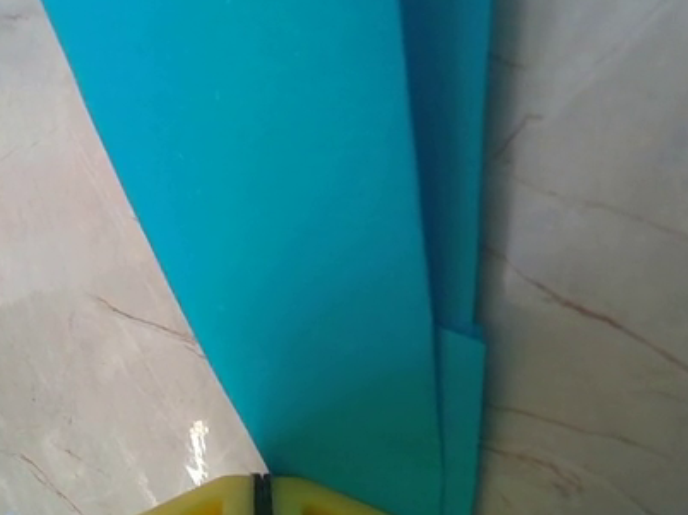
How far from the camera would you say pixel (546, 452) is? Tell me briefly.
6.5 cm from the camera.
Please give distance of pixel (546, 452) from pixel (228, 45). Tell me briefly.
Around 5.0 cm.
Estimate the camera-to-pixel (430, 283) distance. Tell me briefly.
The camera is 6.5 cm from pixel (430, 283).
